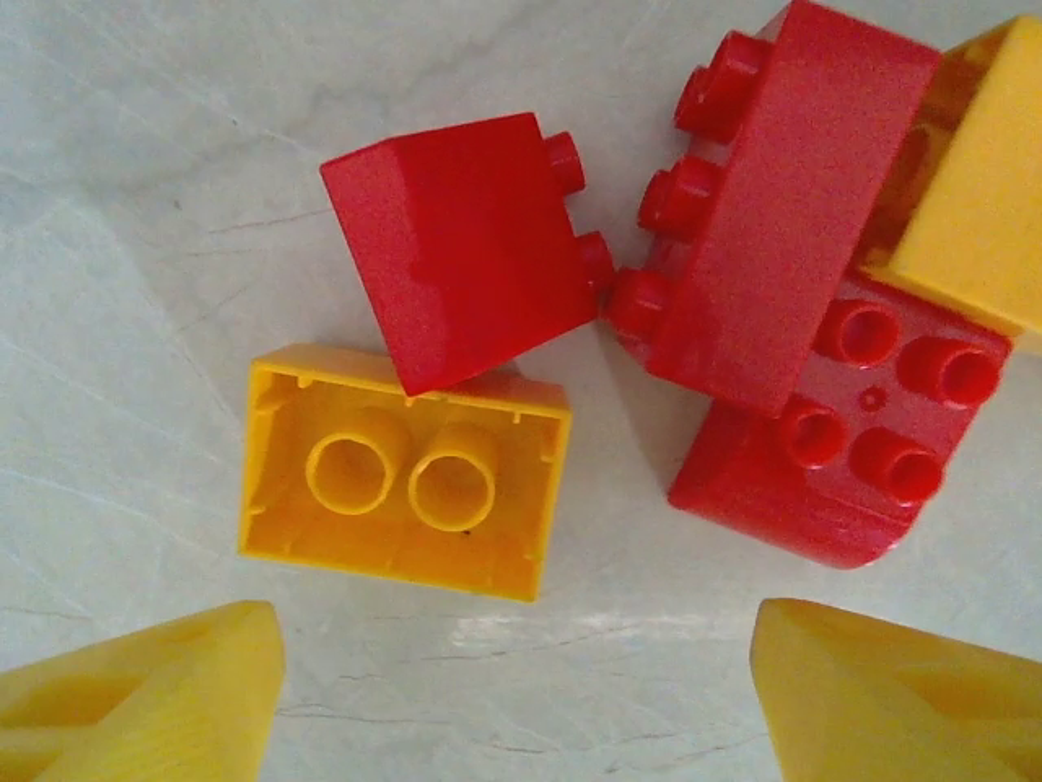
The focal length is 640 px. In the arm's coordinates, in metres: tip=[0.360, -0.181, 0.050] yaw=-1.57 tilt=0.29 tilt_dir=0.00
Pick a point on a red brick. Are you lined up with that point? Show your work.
Red brick: at (464, 246)
Going straight down, the gripper lands at: (516, 616)
Error right in the image ≈ -0.006 m
Error up in the image ≈ 0.055 m
Image right, in the arm's axes = (cos(yaw), sin(yaw)) = (cos(-1.57), sin(-1.57)) = (0.001, -1.000)
Image up, in the arm's axes = (-sin(yaw), cos(yaw)) = (1.000, 0.001)
Move = error right × image right + error up × image up = -0.006 × (0.001, -1.000) + 0.055 × (1.000, 0.001) = (0.055, 0.006) m
Goal = tip + move = (0.360, -0.181) + (0.055, 0.006) = (0.415, -0.175) m
Distance to move = √(0.055² + 0.006²) = 0.055 m
Lined up (within 0.02 m)? 0.055 ≥ 0.02, so no
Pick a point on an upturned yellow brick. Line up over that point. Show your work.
Upturned yellow brick: at (404, 496)
Going straight down, the gripper lands at: (516, 616)
Error right in the image ≈ -0.018 m
Error up in the image ≈ 0.016 m
Image right, in the arm's axes = (cos(yaw), sin(yaw)) = (cos(-1.57), sin(-1.57)) = (0.001, -1.000)
Image up, in the arm's axes = (-sin(yaw), cos(yaw)) = (1.000, 0.001)
Move = error right × image right + error up × image up = -0.018 × (0.001, -1.000) + 0.016 × (1.000, 0.001) = (0.016, 0.018) m
Goal = tip + move = (0.360, -0.181) + (0.016, 0.018) = (0.376, -0.163) m
Distance to move = √(0.016² + 0.018²) = 0.024 m
Lined up already (within 0.02 m)? 0.024 ≥ 0.02, so no
